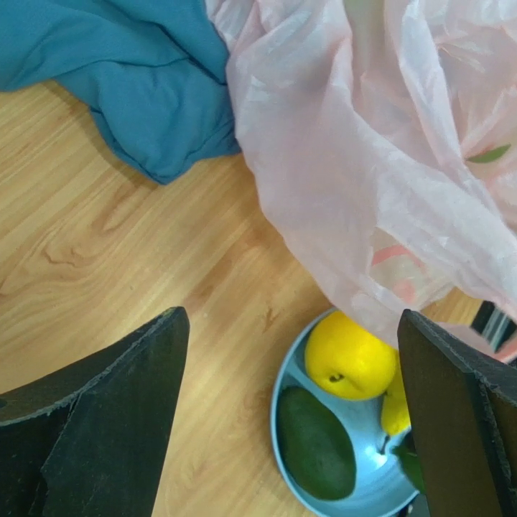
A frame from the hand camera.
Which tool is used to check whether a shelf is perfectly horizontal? A spirit level
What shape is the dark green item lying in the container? It is a rounded oval, like an egg or an avocado.
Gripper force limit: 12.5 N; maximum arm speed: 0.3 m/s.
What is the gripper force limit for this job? 12.5 N
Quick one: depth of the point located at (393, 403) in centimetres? about 45.1 centimeters
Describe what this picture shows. A gripper's two dark jaws are over a wood-grain surface with a teal cloth, a thin pinkish plastic bag, and a blue container holding yellow and green items that look like produce.
